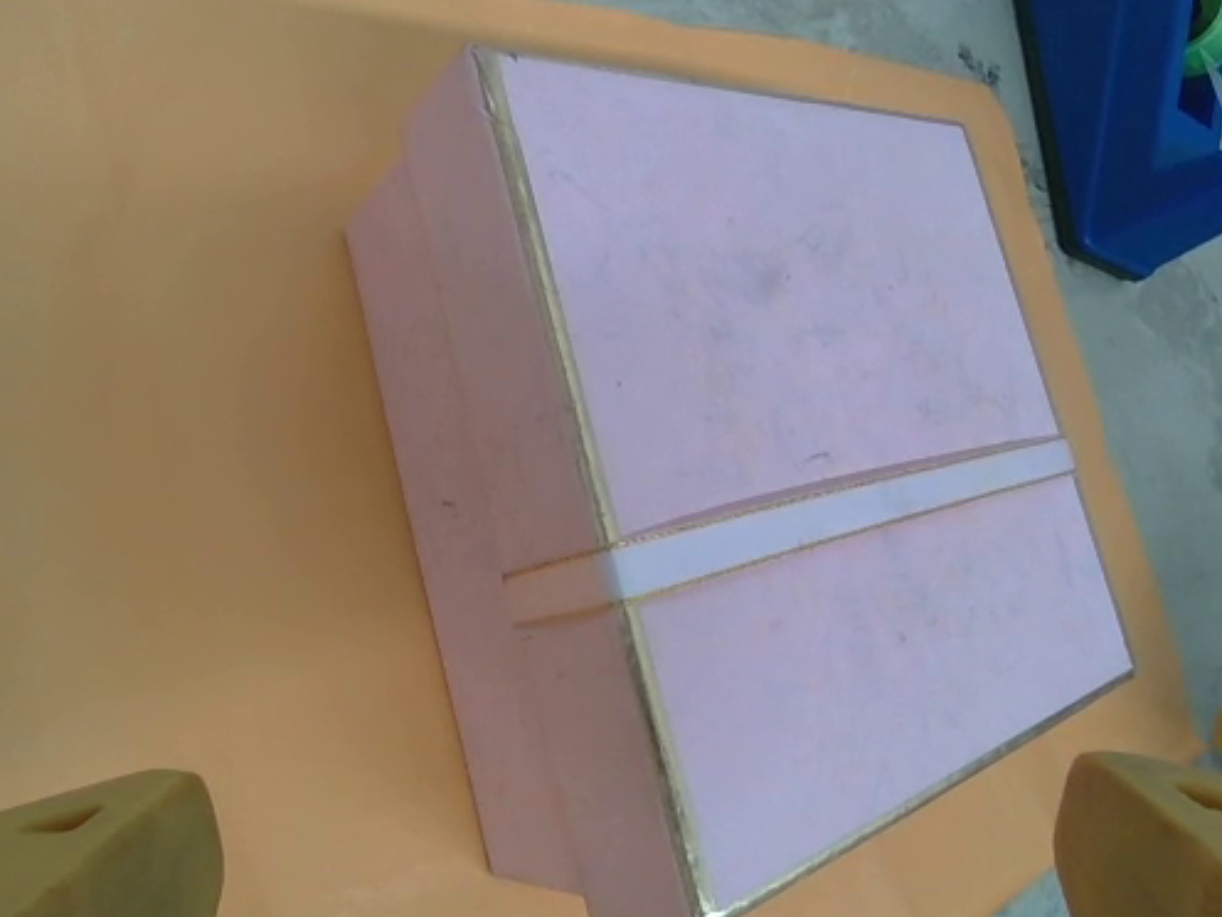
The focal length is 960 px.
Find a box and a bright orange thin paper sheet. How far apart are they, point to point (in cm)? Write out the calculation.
Box: at (760, 558), depth ≈ 16.8 cm
Bright orange thin paper sheet: at (129, 546), depth ≈ 17.4 cm
Gap across the image ≈ 11.4 cm
Depth gap = 17.4 − 16.8 = 0.6 cm
Total distance = √(gap across the image² + depth gap²) = √(11.4² + 0.6²) = 11.4 cm
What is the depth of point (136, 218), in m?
0.189
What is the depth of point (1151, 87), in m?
0.392
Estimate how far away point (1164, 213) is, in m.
0.388
